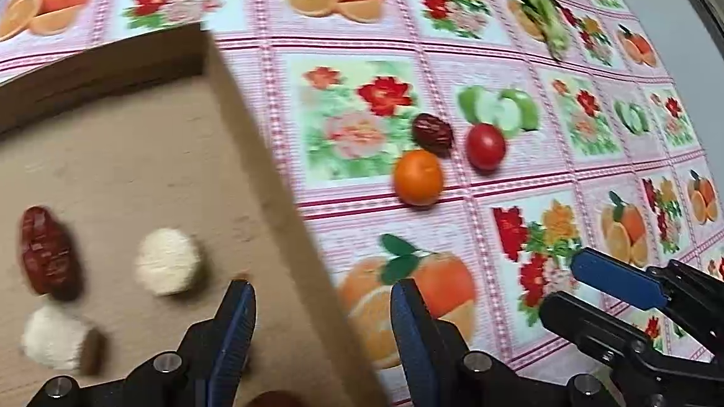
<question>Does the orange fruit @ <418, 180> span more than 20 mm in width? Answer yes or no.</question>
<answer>Yes</answer>
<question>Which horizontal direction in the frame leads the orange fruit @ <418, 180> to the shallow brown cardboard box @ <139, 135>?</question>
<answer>Left</answer>
